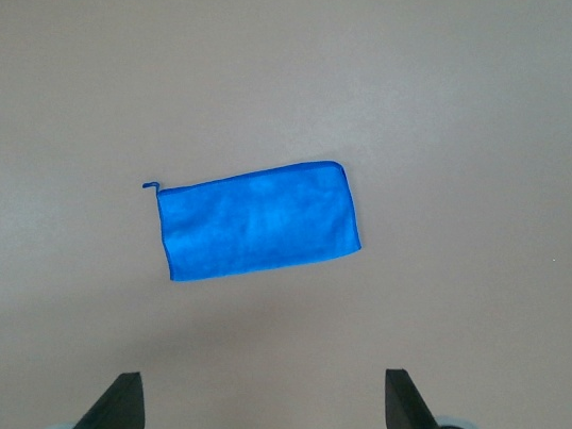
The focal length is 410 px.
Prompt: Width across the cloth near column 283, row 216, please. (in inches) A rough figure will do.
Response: 6 inches.

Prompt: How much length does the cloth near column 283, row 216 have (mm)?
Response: 298 millimetres.

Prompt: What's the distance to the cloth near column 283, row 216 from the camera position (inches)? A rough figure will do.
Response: 25 inches.

